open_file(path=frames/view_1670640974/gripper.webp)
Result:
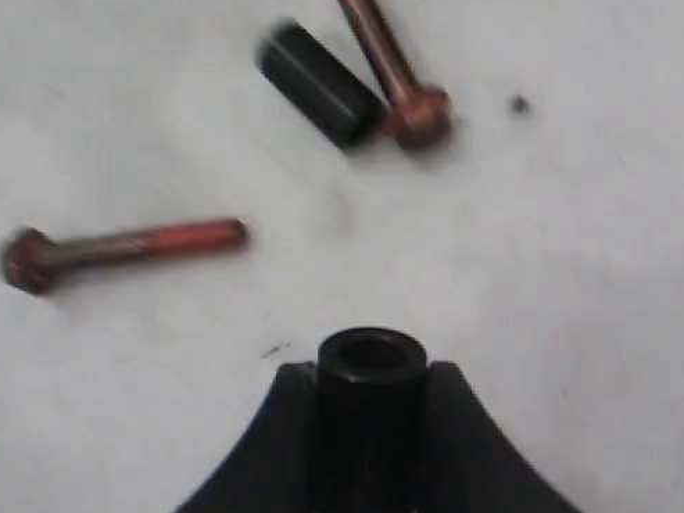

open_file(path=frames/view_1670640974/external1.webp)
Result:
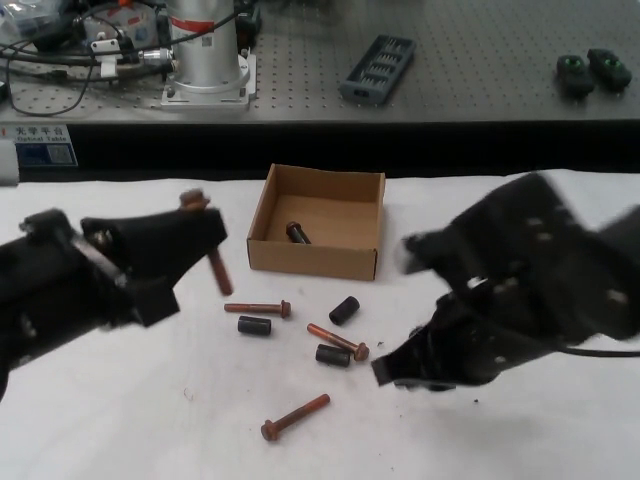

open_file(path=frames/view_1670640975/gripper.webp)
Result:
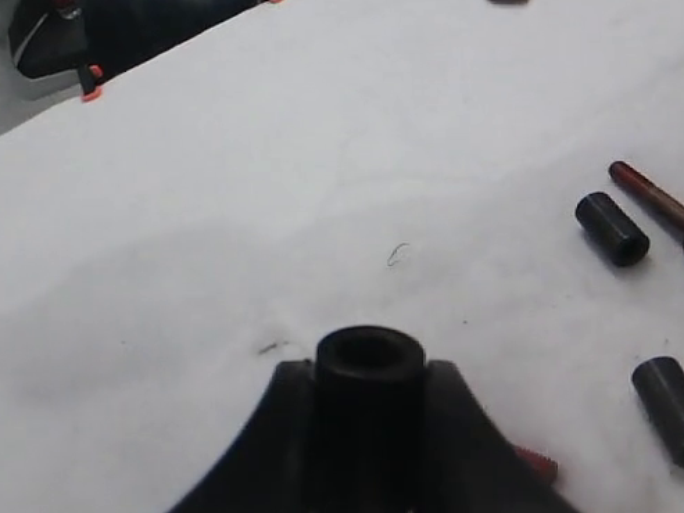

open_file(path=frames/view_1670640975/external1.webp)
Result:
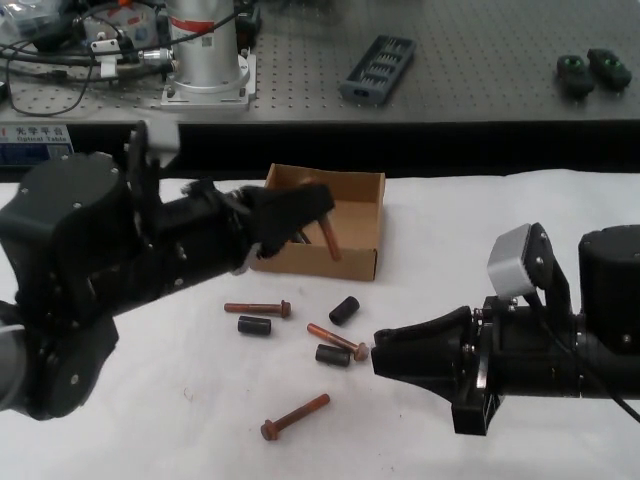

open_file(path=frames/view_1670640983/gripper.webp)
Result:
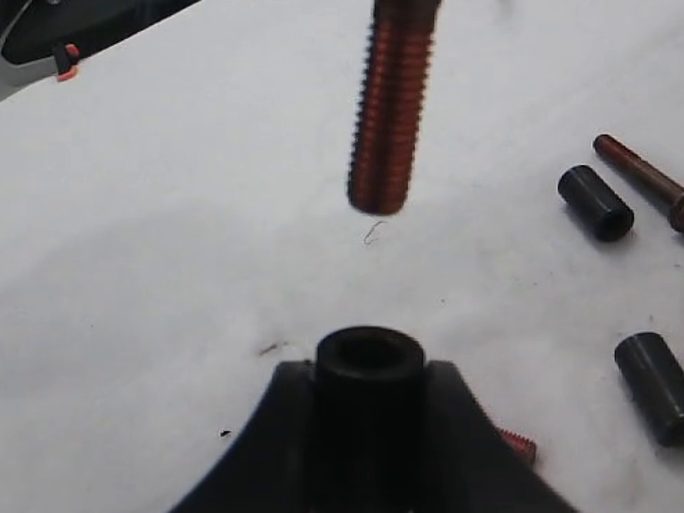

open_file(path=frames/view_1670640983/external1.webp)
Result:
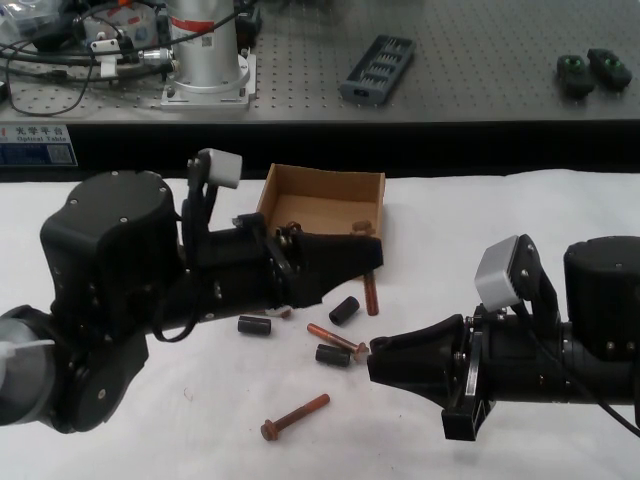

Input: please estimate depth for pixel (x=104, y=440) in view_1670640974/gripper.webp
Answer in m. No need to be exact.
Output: 0.21
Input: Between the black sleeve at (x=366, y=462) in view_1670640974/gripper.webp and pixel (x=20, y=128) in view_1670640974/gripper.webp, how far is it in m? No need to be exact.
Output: 0.18
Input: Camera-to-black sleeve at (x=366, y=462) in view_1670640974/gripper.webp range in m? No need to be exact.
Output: 0.10
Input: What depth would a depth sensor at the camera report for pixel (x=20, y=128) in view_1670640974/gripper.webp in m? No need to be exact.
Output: 0.23
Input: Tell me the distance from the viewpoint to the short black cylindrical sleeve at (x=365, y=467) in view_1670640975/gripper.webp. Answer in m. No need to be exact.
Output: 0.10
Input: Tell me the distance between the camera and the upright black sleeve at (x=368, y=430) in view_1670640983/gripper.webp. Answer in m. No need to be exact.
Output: 0.10
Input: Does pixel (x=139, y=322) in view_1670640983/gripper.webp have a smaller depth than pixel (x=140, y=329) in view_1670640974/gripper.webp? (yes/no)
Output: no
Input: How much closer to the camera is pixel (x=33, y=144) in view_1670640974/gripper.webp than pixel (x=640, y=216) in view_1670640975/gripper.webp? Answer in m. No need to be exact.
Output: 0.08
